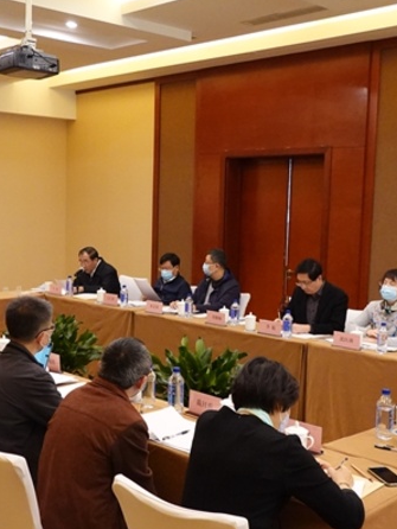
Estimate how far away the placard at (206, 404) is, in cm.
316.3
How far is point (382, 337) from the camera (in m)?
4.783
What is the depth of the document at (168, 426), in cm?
294.5
